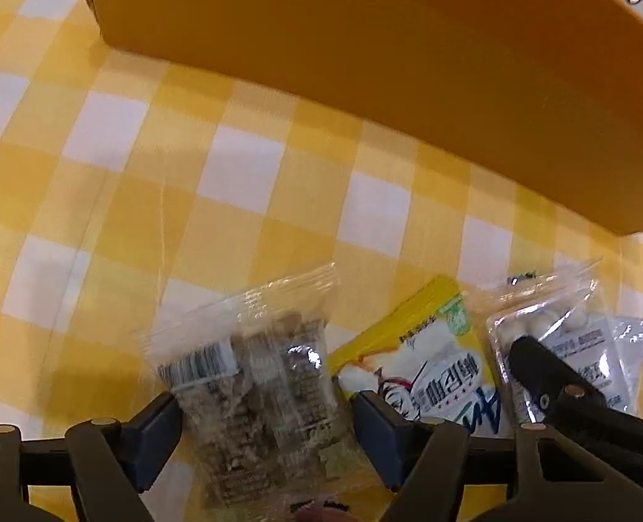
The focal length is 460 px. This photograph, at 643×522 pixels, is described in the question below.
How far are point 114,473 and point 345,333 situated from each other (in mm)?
111

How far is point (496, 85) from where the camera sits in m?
0.147

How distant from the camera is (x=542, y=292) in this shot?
193mm

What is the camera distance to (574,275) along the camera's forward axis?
207 millimetres

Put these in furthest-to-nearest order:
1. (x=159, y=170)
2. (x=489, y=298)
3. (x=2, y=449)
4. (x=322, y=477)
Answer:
1. (x=489, y=298)
2. (x=159, y=170)
3. (x=322, y=477)
4. (x=2, y=449)

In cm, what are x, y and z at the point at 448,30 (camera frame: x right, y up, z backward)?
(4.1, 7.1, -12.7)

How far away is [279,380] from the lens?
5.40 inches

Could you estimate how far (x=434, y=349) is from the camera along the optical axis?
16.9 cm

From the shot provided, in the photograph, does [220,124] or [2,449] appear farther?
[220,124]

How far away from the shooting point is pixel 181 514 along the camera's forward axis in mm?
143

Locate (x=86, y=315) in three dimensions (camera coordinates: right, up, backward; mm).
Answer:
(-82, -18, -147)

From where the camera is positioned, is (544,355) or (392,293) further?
(392,293)

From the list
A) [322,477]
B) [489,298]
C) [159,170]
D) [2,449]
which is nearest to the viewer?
[2,449]

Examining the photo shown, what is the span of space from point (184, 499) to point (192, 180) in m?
0.117

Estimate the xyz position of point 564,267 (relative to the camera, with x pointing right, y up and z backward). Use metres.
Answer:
(0.121, -0.002, -0.207)

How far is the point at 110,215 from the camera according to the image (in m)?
0.155

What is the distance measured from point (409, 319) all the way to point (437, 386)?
0.027 meters

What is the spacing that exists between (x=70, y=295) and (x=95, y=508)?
105 mm

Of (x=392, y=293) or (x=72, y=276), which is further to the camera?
(x=392, y=293)

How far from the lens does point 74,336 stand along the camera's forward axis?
144mm

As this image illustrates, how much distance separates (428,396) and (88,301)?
5.05 inches

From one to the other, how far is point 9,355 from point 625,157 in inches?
9.85

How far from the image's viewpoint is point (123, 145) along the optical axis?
160mm
